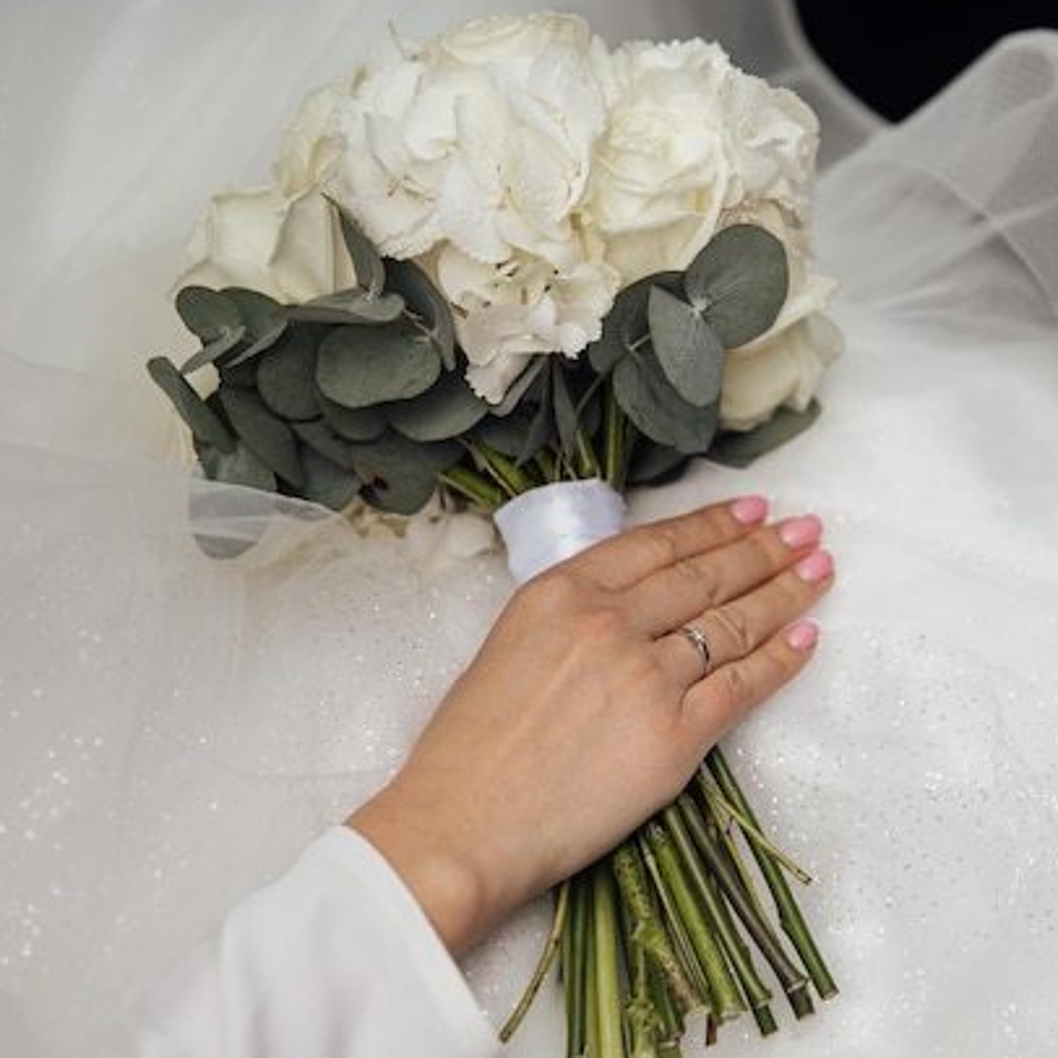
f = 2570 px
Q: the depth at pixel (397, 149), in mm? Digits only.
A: 794
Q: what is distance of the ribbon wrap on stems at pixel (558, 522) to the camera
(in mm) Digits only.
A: 862
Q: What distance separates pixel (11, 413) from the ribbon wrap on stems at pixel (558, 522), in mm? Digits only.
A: 182
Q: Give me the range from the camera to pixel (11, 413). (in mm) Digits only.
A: 825
